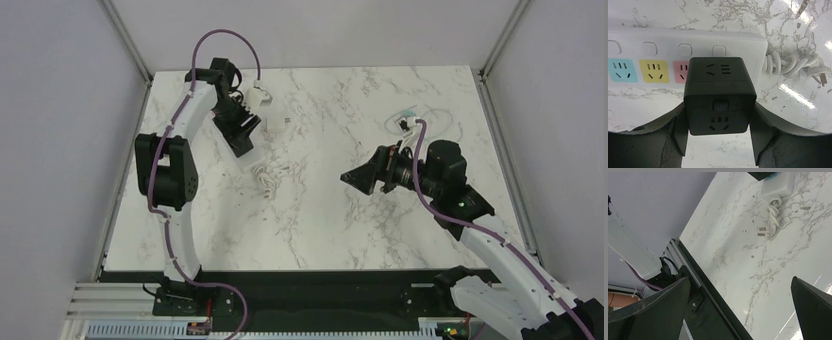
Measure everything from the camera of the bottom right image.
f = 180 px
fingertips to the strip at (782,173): 37.8 cm
